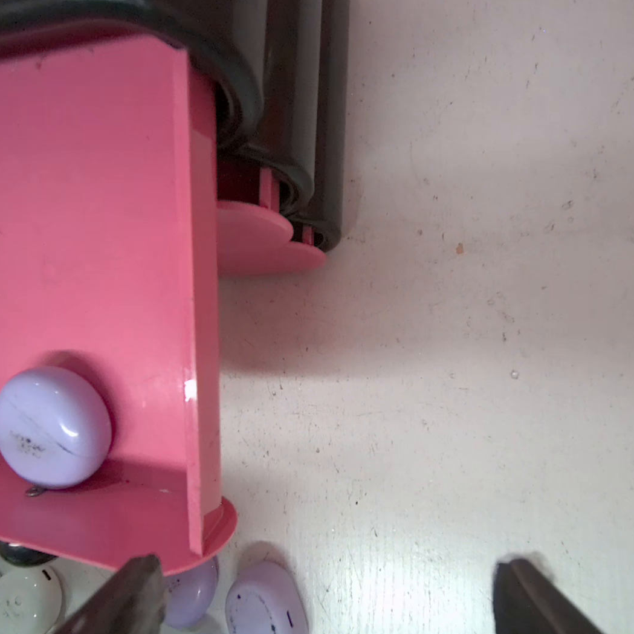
**Question:** My camera shows the lilac case seen at x=265, y=605; should I move up or down in this frame to point straight at it? Reply in plain English.
**Answer:** The gripper, to aim squarely at the lilac case seen at x=265, y=605, must move in the image down.

**Question:** You're trying to reach the lilac case seen at x=265, y=605. Move left or right? Reply in plain English.
**Answer:** To line up with the lilac case seen at x=265, y=605, the gripper must shift left.

**Question:** How far forward is the lilac case seen at x=265, y=605, measured from the fingertips along where the gripper points? Reply in plain English.
**Answer:** Along the gripper's pointing direction, the lilac case seen at x=265, y=605 lies ahead of the fingertips by 0.087 m.

